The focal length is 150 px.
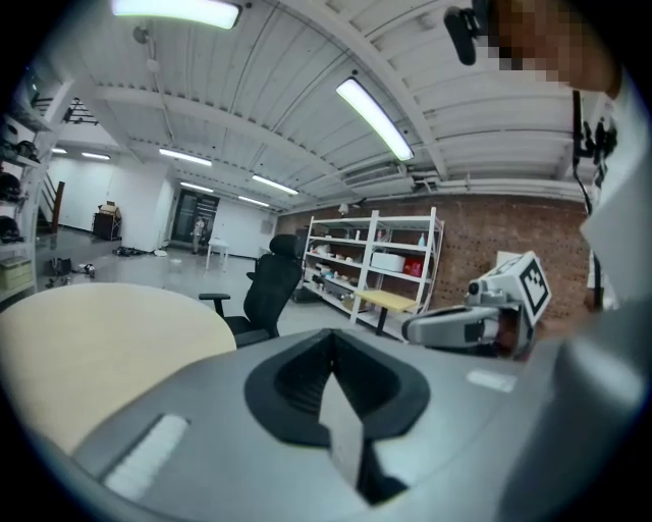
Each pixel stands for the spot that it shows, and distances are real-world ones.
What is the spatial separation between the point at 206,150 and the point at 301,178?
2.350m

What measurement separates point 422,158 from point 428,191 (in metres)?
0.552

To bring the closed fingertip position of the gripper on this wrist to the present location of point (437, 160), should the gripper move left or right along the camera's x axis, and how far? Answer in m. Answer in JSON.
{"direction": "right", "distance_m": 1.486}

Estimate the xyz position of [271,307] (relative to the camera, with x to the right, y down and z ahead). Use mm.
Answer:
(-356, 346, 915)

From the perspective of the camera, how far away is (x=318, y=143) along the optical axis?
216.6 cm

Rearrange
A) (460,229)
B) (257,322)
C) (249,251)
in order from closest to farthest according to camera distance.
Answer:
(257,322) → (460,229) → (249,251)

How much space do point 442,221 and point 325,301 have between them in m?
2.714

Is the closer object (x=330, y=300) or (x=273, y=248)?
(x=273, y=248)

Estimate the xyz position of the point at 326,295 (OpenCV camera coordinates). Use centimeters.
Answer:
(-1.6, 88.4, 315.3)

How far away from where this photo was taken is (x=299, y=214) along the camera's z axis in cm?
543.3

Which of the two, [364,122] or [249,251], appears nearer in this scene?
[364,122]

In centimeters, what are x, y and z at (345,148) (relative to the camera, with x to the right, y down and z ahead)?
(30.1, -170.2, 218.6)

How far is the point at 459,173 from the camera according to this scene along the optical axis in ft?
6.116

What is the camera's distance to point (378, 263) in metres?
2.306

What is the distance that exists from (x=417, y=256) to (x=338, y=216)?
7.443 feet

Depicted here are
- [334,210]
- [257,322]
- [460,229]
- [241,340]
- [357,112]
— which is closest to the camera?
[241,340]

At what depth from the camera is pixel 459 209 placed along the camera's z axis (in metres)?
1.905

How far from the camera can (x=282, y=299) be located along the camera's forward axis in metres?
0.893

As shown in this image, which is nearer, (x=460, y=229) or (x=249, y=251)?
(x=460, y=229)

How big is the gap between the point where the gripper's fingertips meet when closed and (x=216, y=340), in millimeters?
550

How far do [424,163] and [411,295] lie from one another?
2.190 meters

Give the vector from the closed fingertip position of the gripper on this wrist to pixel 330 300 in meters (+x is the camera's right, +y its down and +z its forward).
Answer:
(0.056, 0.866, 2.801)

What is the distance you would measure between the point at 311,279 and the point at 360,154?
3.019 m

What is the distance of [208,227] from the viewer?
15.920 feet

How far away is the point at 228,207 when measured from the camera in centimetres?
505.2

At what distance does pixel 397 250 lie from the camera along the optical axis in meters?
2.569

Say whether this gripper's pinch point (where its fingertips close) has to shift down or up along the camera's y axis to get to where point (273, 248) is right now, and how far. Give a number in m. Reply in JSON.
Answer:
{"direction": "up", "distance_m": 0.091}
